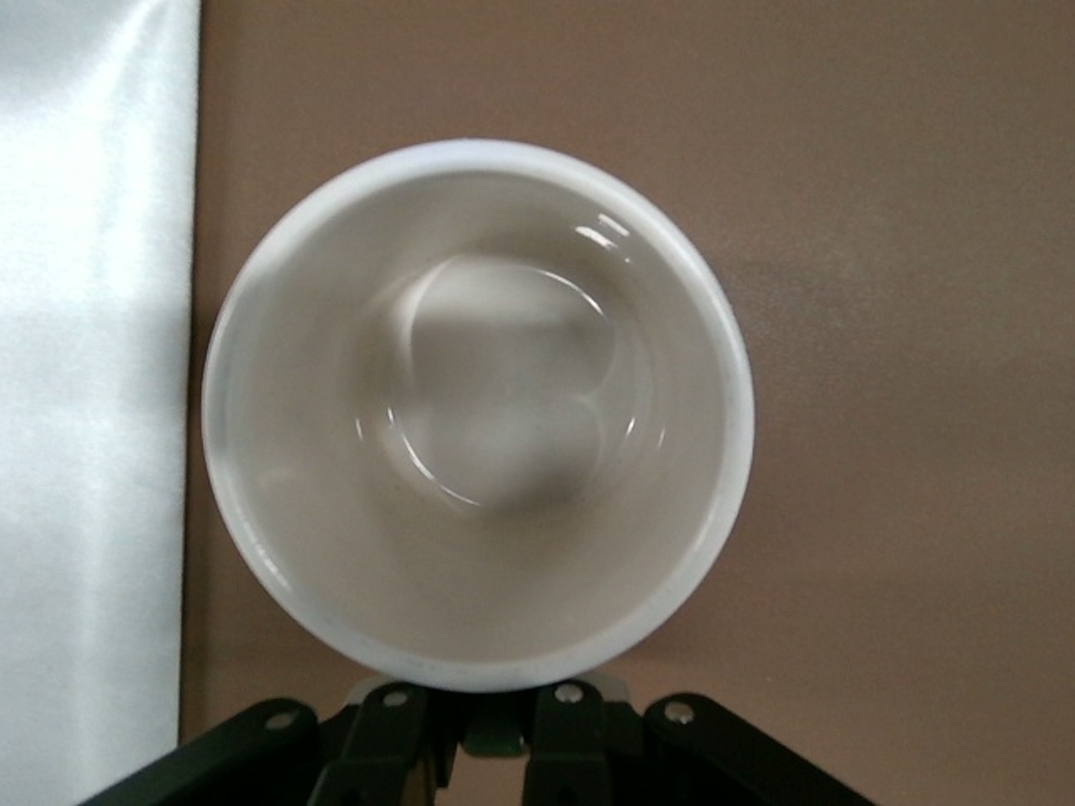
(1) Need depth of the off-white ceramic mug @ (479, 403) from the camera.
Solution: Roughly 19.2 cm.
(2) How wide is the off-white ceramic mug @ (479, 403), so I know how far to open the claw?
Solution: Roughly 10.6 cm.
